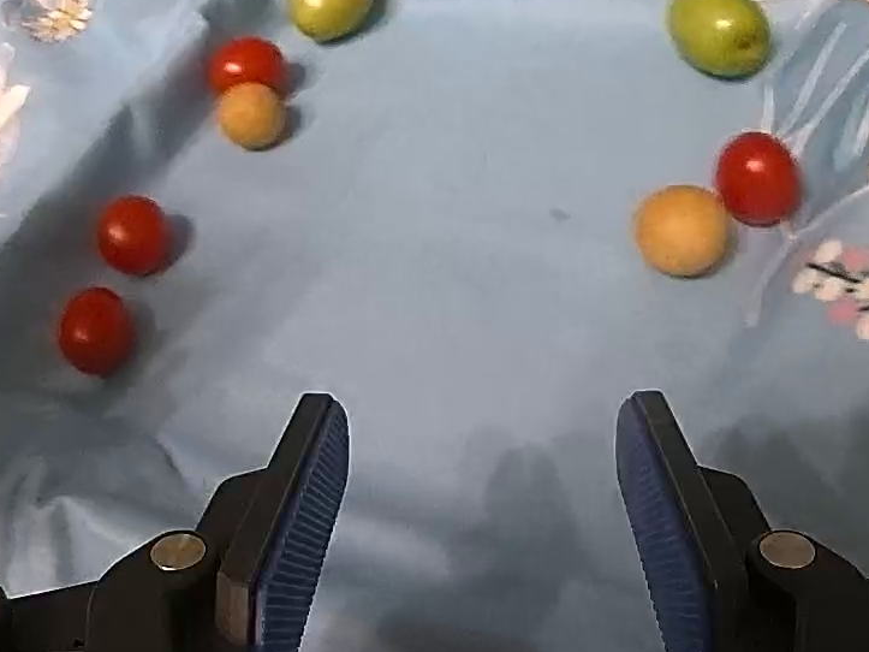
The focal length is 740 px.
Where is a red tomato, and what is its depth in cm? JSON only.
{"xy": [755, 181], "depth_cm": 20.7}
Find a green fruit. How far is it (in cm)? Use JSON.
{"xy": [721, 34], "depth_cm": 25.6}
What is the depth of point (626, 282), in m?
0.21
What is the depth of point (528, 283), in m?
0.22
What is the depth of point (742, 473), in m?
0.16
